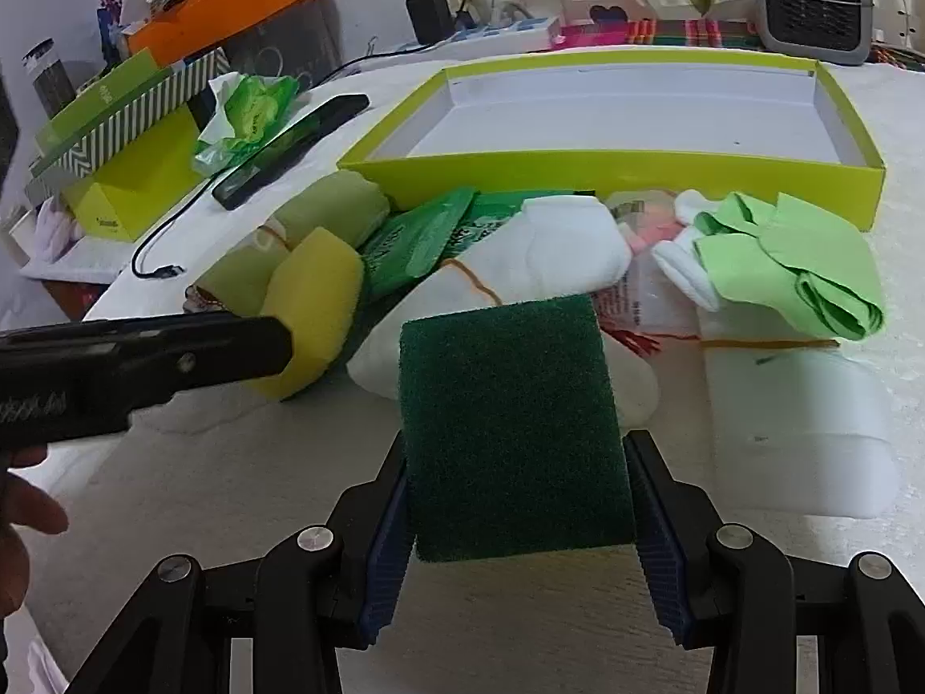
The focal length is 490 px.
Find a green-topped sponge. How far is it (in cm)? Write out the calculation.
Pixel: (515, 455)
Opposite edges: (405, 442), (615, 417)
Span in the image = sqrt((615 - 405)^2 + (442 - 417)^2) = 211 px
Actual span: about 4.3 cm
Distance = focal length * actual span / span in the image = 490 * 4.3 / 211 = 10.0 cm
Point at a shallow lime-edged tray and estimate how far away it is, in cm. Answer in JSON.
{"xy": [715, 122], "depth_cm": 26.5}
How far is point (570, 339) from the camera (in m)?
0.10
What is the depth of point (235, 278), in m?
0.19
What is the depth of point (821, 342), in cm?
12.4
